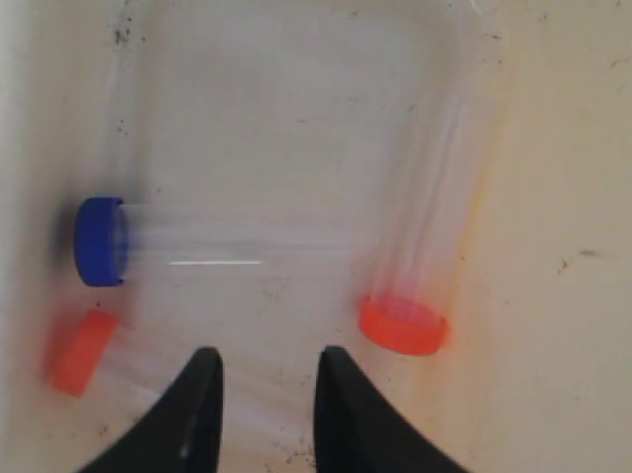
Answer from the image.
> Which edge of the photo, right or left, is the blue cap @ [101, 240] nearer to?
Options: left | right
left
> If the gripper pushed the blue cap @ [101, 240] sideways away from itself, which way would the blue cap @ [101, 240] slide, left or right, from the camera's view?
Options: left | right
left
